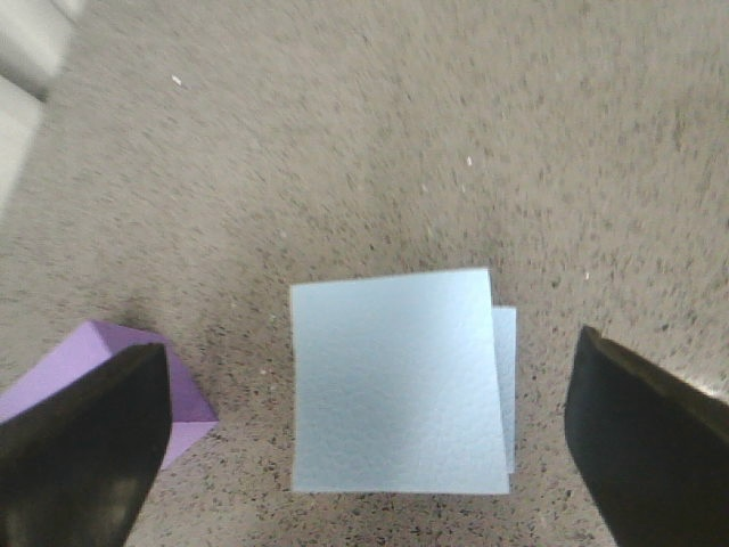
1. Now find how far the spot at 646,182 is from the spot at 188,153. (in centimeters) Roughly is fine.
26cm
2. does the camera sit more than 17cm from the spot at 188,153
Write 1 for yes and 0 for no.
1
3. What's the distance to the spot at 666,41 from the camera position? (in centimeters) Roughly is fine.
29cm
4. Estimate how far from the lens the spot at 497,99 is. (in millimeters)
305mm
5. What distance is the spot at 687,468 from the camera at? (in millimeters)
71mm
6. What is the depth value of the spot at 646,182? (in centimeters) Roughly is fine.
28cm
